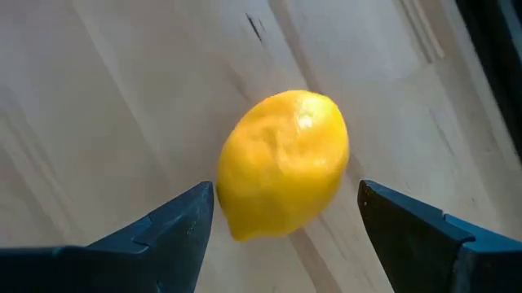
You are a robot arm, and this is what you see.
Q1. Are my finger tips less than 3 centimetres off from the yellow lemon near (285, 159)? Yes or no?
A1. Yes

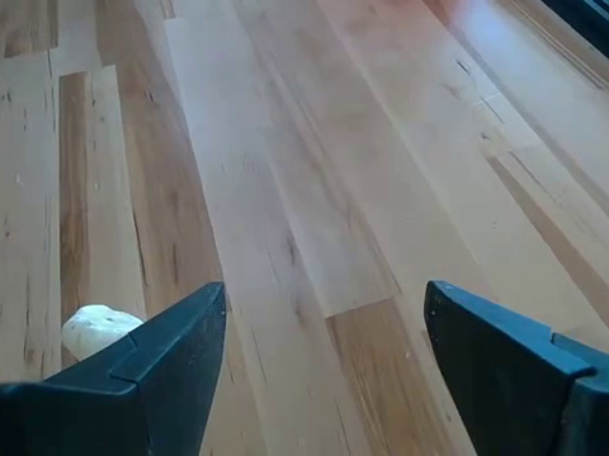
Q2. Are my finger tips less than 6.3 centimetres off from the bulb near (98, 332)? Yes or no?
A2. No

